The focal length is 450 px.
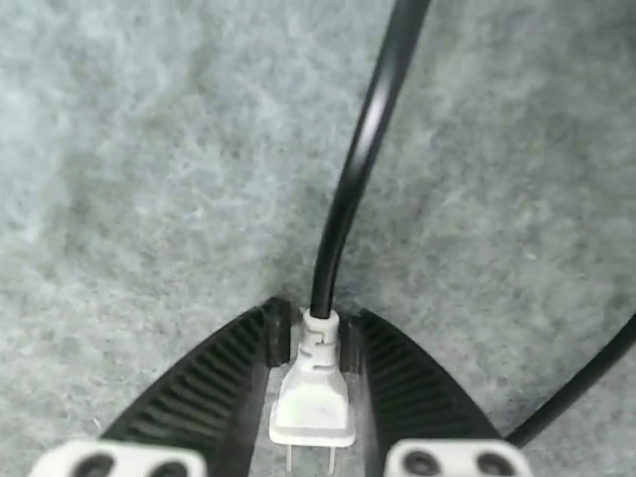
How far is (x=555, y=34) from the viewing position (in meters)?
0.091

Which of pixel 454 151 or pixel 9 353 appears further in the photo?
pixel 9 353

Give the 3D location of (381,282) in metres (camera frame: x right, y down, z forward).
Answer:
(0.014, 0.011, 0.116)

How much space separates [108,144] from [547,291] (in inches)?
4.45

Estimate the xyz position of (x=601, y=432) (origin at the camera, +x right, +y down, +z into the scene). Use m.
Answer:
(0.085, 0.060, 0.139)

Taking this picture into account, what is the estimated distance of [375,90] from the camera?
0.265 feet

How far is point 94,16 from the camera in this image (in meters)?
0.091

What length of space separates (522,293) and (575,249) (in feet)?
0.055

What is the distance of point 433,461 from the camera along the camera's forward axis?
0.074 metres

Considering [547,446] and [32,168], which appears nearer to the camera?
[32,168]

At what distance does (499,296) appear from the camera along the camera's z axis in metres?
0.118

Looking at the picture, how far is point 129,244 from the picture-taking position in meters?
0.112

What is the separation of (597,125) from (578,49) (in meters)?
0.017

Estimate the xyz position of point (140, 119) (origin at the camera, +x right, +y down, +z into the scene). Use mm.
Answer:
(-41, -26, 99)

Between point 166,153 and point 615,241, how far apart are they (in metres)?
0.110

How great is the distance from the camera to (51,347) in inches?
4.93

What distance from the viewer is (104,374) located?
0.129m

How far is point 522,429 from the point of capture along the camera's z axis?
136 millimetres

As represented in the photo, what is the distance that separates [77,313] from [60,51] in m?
0.066

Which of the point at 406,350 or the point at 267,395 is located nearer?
the point at 406,350

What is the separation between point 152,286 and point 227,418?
0.156 feet
